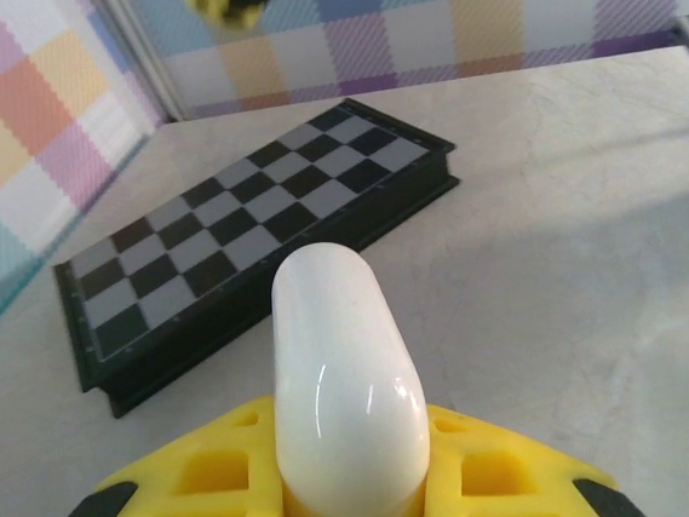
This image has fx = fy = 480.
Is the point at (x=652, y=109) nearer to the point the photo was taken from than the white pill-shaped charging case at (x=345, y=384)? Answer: No.
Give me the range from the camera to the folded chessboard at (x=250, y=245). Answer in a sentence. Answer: Seen from the camera, the folded chessboard at (x=250, y=245) lies at a depth of 40.1cm.
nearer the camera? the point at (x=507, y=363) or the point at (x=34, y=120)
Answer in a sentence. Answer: The nearer to the camera, of the point at (x=507, y=363) and the point at (x=34, y=120), is the point at (x=507, y=363).
